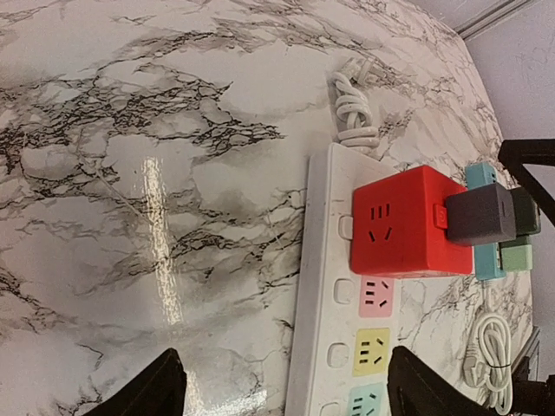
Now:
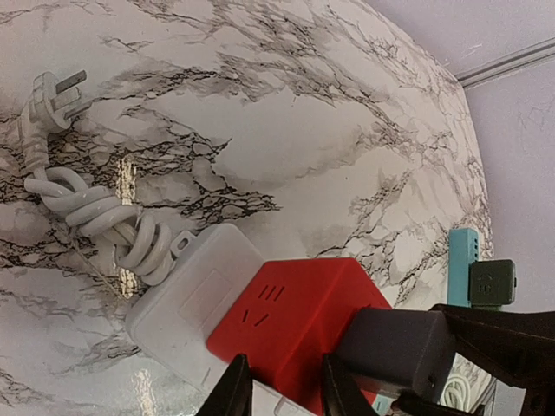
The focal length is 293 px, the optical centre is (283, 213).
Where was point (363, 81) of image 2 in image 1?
[353, 32]
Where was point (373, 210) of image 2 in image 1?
[379, 141]
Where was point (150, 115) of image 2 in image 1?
[159, 69]
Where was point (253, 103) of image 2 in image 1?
[249, 54]
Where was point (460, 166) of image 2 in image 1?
[469, 109]
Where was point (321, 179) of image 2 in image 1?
[321, 113]
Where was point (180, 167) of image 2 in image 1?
[189, 106]
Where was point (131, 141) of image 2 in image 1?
[145, 90]
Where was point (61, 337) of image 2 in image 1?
[85, 258]
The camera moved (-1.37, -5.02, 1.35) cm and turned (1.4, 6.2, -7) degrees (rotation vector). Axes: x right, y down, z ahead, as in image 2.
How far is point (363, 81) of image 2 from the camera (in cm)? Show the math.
Same point in image 1: (353, 32)
Lens distortion: too large to triangulate
Depth by eye ≈ 29.7 cm
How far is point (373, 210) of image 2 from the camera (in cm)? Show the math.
Same point in image 1: (379, 141)
Lens distortion: too large to triangulate
Depth by eye ≈ 26.7 cm
